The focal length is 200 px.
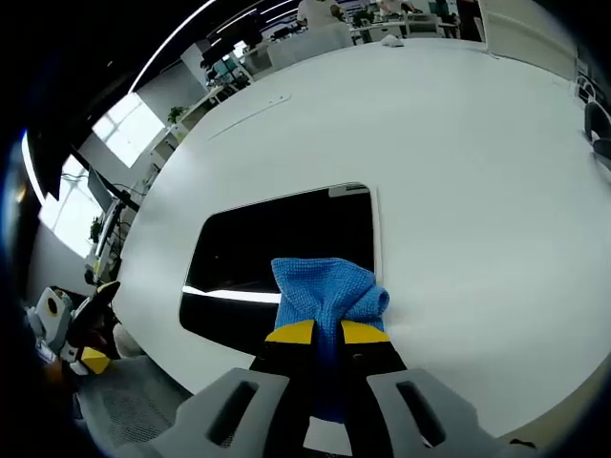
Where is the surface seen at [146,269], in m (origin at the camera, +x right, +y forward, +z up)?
(-0.354, 0.300, -0.078)

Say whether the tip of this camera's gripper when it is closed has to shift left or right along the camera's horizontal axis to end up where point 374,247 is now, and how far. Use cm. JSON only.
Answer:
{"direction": "right", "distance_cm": 3.3}

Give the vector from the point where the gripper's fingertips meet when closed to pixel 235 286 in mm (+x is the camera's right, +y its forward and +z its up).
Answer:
(-90, 51, 2)

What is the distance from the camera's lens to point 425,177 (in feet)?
0.533

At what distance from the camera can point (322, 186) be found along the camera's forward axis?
0.205m

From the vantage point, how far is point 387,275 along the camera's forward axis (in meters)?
0.136

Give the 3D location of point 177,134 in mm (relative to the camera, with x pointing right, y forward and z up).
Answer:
(-2725, 2864, 1922)

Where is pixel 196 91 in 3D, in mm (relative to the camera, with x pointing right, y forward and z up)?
(-3159, 3560, 3709)

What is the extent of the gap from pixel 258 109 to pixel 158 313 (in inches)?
20.76

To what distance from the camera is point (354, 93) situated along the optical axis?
0.301 meters

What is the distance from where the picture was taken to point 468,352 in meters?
0.085

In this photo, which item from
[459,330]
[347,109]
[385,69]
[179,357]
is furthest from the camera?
[385,69]

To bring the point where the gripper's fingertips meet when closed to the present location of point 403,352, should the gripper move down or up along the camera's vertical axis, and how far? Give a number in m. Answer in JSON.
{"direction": "down", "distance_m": 0.023}

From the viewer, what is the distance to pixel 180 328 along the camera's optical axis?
0.188 m

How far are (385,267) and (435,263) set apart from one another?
3.9 cm

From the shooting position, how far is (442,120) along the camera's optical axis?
190 mm

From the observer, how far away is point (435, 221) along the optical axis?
0.140 meters

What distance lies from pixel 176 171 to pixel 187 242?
16.56 inches

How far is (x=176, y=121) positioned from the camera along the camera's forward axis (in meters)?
2.986

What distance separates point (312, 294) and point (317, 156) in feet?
0.582

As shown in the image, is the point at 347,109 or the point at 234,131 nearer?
the point at 347,109

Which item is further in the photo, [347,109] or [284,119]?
[284,119]

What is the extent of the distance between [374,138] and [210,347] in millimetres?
296

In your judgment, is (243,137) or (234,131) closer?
(243,137)

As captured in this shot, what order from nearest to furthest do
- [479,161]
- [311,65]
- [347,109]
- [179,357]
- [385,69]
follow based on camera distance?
1. [479,161]
2. [179,357]
3. [347,109]
4. [385,69]
5. [311,65]

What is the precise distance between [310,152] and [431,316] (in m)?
0.226

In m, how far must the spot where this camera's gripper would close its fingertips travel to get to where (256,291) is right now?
0.076
